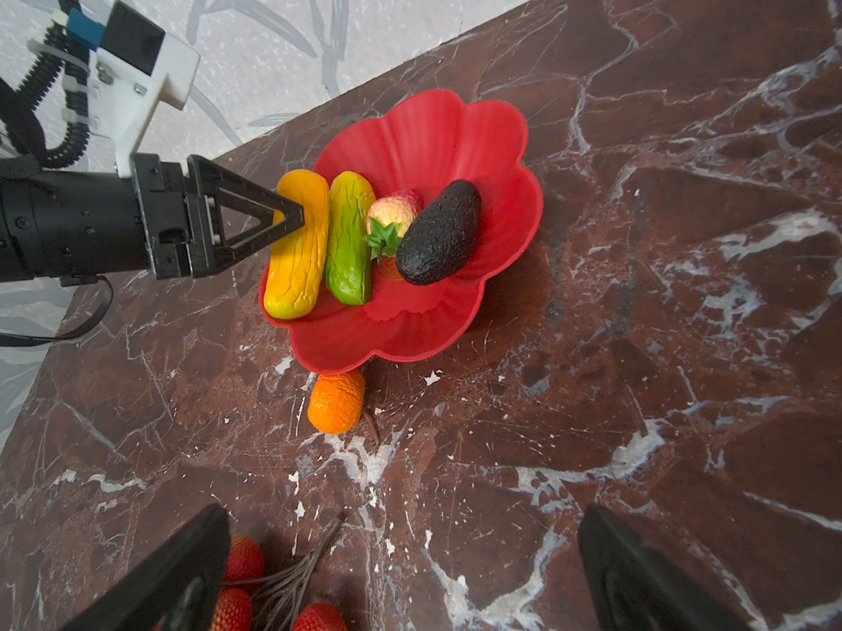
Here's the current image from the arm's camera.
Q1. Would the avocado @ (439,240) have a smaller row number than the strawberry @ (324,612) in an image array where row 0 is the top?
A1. yes

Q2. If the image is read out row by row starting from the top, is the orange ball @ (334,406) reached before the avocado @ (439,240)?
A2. no

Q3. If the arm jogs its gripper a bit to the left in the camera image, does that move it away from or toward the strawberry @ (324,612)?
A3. toward

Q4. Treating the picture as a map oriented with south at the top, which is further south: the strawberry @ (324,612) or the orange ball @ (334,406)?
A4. the orange ball

